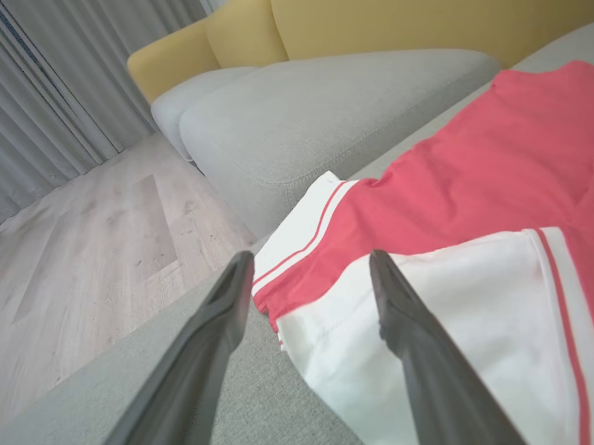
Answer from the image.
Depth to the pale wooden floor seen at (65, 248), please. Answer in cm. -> 164.5
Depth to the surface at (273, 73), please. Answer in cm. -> 106.1
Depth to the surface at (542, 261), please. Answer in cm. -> 13.9
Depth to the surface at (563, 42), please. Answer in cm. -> 43.4
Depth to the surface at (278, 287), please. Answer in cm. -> 23.0
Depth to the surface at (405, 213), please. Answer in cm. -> 23.1
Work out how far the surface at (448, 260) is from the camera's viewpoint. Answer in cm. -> 14.9
